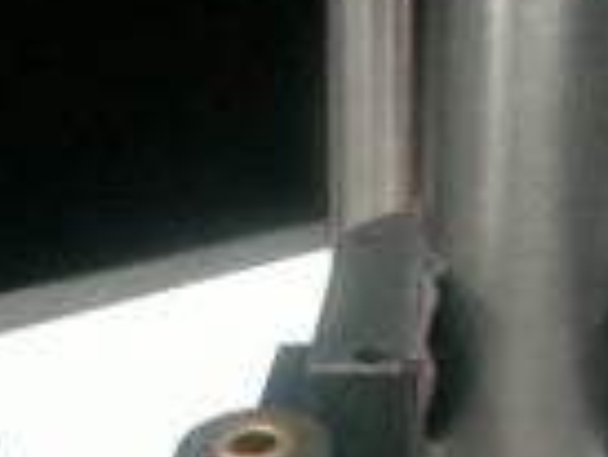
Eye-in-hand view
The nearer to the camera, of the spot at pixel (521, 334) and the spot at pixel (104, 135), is the spot at pixel (521, 334).
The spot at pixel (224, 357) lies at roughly 19.9 inches from the camera.
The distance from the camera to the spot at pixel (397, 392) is 2.9 inches.
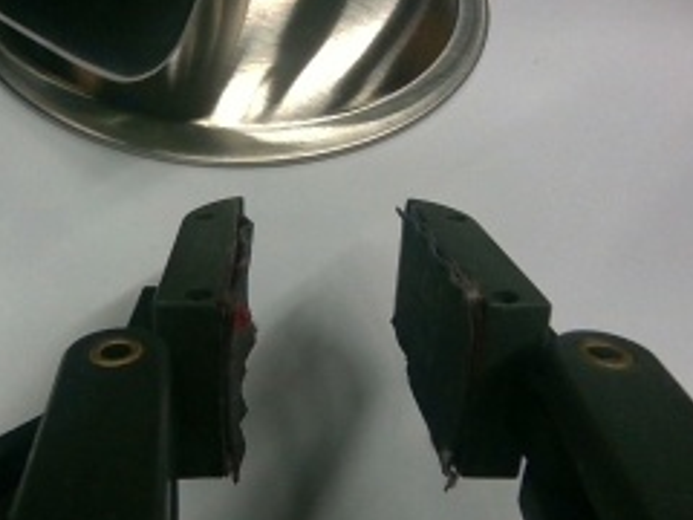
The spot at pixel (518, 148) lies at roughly 6.4 inches from the camera.
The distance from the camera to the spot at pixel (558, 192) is 6.2 inches.
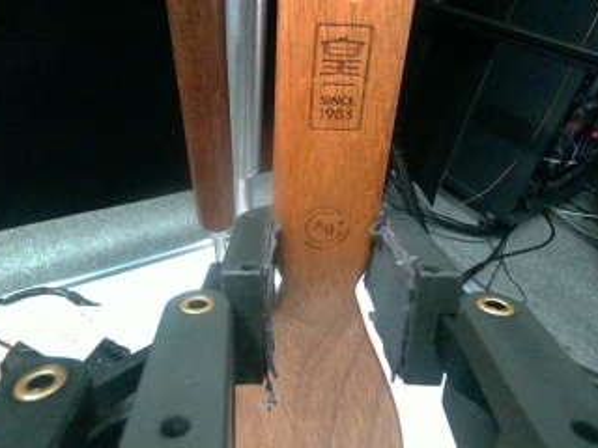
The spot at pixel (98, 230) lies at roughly 55.3 inches from the camera.
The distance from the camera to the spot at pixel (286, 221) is 3.8 inches.
